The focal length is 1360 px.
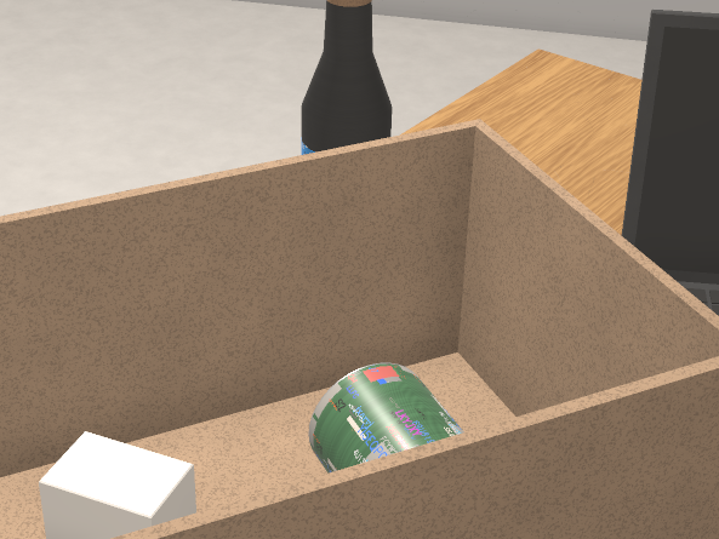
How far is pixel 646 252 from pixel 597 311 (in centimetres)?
23.8

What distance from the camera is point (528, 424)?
578 millimetres

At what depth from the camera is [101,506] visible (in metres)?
0.69

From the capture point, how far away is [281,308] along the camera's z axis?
817 mm

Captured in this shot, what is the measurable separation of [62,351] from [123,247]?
71 mm

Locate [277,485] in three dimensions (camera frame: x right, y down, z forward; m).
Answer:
(-0.048, 0.125, 0.789)

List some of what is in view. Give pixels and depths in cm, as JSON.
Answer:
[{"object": "box", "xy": [112, 492], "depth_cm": 69.2}]

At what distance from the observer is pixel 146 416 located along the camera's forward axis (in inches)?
32.01

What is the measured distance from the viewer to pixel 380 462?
55.5 centimetres

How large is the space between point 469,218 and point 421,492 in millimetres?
306

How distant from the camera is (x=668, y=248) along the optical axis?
0.95m

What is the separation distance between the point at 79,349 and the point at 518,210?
263 mm

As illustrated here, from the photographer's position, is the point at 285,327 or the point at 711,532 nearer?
the point at 711,532

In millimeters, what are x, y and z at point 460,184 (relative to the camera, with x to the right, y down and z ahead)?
(61, -52, 830)

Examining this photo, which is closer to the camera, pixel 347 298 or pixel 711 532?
pixel 711 532

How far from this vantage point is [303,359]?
2.774 ft

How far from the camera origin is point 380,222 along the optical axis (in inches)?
32.16
